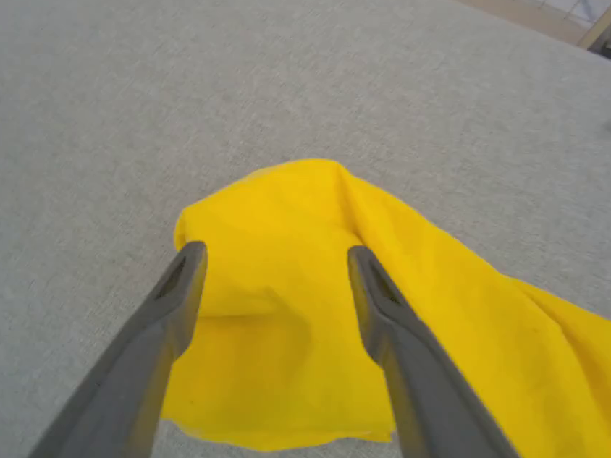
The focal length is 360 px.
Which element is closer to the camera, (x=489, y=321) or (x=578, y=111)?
(x=489, y=321)

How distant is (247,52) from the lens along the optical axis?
0.27 m

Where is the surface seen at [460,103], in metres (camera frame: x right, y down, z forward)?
(0.109, -0.089, 0.263)

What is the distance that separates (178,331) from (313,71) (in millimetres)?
235

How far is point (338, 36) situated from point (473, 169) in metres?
0.14

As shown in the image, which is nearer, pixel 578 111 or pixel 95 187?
pixel 95 187

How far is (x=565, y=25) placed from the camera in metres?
0.71

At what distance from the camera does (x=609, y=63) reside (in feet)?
0.96

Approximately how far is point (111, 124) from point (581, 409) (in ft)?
1.06

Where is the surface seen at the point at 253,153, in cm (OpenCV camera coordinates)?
(-3.5, -5.1, 23.9)

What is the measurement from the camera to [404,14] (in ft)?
0.98

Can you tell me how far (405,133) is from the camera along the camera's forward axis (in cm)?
25.0

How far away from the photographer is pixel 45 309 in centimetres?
20.8

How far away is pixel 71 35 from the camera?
0.27 metres

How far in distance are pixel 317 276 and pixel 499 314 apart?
9.7 centimetres

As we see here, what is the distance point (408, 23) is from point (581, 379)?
0.876 feet

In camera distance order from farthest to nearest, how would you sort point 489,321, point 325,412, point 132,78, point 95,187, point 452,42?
point 452,42 → point 132,78 → point 95,187 → point 489,321 → point 325,412

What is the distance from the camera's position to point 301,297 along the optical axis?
6.62 inches

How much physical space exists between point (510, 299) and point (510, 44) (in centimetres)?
21.4

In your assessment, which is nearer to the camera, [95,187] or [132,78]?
[95,187]

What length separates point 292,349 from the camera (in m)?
0.17

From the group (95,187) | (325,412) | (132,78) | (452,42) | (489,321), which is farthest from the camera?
(452,42)

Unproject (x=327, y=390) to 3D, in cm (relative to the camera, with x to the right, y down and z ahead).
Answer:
(1.0, 7.2, 16.2)
